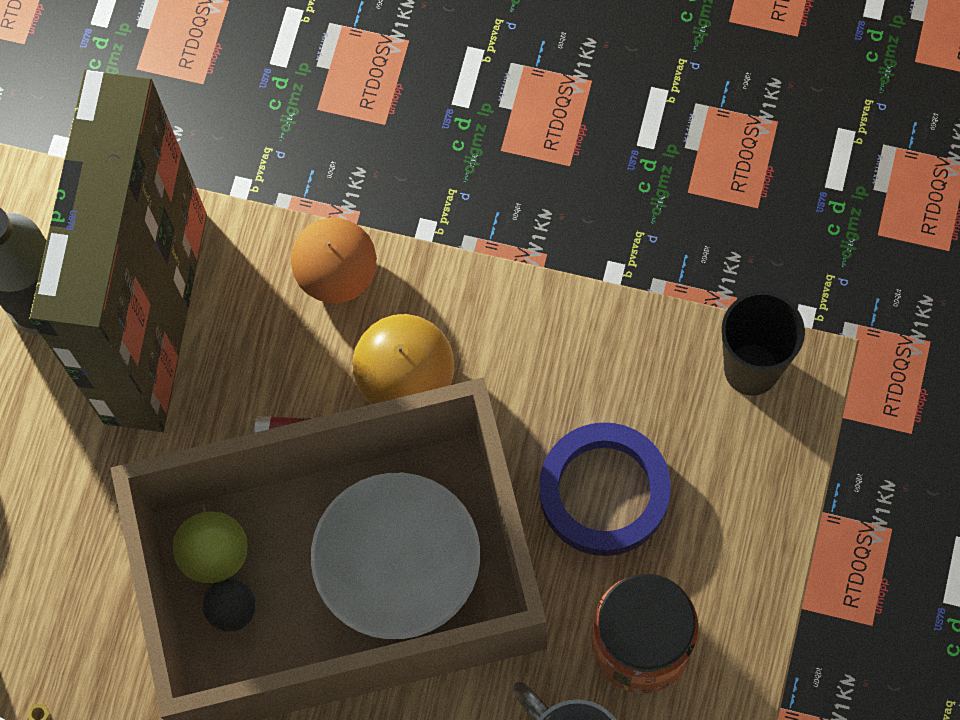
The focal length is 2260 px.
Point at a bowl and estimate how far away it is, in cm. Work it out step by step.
Position in the image: (395, 555)
Opposite edges: (311, 556), (479, 556)
Span in the image = 479 − 311 = 168 px
Physical span ≈ 13.5 cm
Depth = focal length × physical span ÷ span in the image = 2260 × 13.5 ÷ 168 = 181.6 cm
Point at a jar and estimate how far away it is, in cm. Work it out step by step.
Position in the image: (644, 633)
Opposite edges: (593, 634), (697, 634)
Span in the image = 697 − 593 = 104 px
Physical span ≈ 8.0 cm
Depth = focal length × physical span ÷ span in the image = 2260 × 8.0 ÷ 104 = 173.8 cm
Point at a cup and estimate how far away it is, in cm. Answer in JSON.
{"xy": [760, 340], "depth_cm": 188.3}
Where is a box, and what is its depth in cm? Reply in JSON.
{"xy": [120, 253], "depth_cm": 165.2}
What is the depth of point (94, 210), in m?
1.645
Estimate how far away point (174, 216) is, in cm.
181.8
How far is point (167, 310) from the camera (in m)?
1.839
